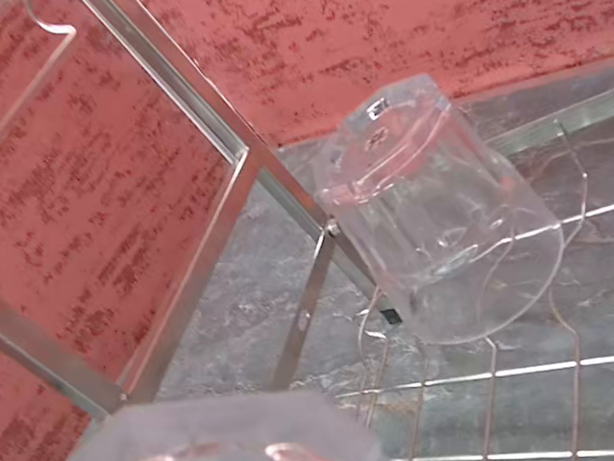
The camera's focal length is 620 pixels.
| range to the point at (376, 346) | 16.1 inches |
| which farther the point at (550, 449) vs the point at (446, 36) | the point at (446, 36) |
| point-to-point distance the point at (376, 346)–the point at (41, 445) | 17.0 inches |
